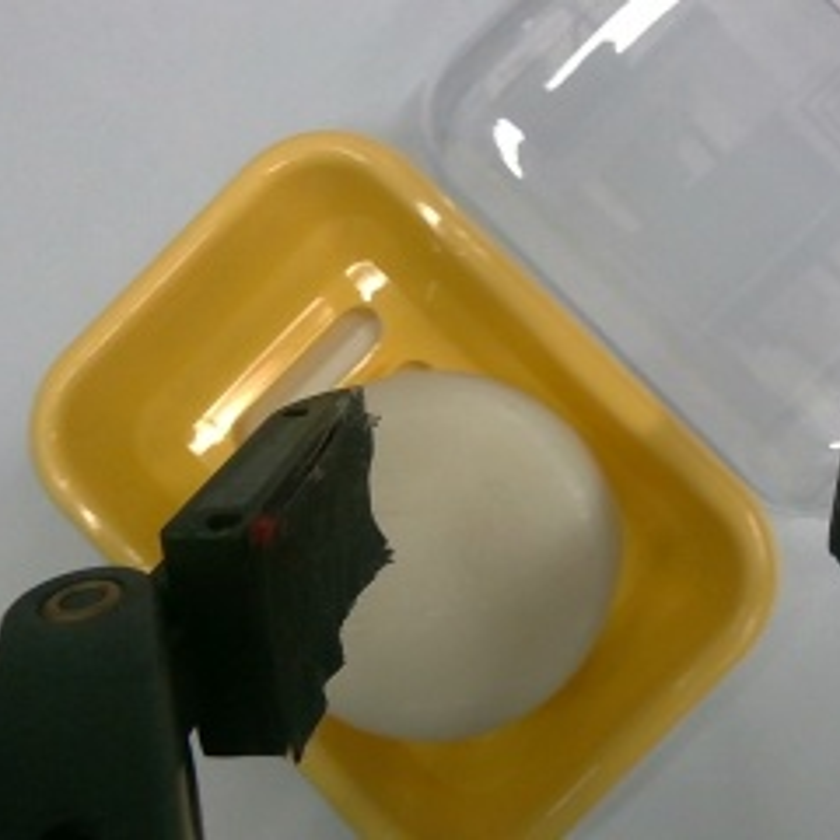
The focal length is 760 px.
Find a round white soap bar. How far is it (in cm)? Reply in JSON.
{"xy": [477, 617], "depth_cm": 12.6}
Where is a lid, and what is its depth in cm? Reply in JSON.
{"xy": [806, 218], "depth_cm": 17.3}
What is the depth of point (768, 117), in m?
0.175
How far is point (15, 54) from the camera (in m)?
0.191
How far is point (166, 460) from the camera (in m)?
0.163
